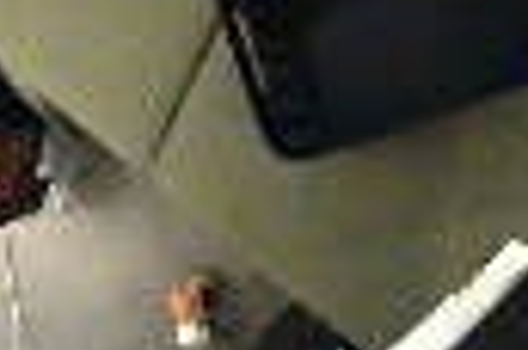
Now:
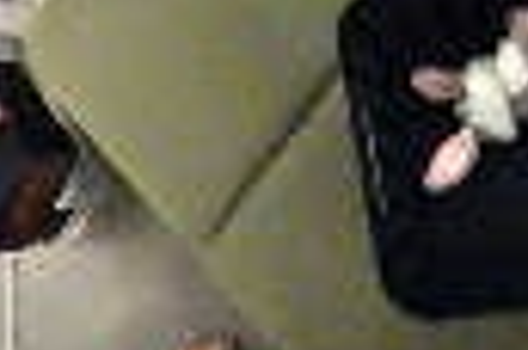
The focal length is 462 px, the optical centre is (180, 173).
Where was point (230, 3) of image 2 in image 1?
out of view
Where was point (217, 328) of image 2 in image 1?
[196, 264]
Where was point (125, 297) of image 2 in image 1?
[110, 253]
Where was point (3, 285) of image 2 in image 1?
[1, 269]
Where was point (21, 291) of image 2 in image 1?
[18, 270]
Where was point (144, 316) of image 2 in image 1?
[128, 267]
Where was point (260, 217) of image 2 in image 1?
[191, 129]
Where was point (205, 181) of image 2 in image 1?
[145, 113]
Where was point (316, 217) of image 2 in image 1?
[234, 119]
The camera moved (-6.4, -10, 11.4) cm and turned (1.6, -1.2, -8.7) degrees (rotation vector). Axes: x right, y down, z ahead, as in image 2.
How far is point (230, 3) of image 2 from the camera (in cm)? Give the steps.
Same point in image 1: out of view, so can't triangulate
Depth by eye ≈ 63.0 cm
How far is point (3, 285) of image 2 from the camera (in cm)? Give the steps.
Same point in image 1: (1, 269)
Lens distortion: too large to triangulate
Depth by eye ≈ 162.7 cm
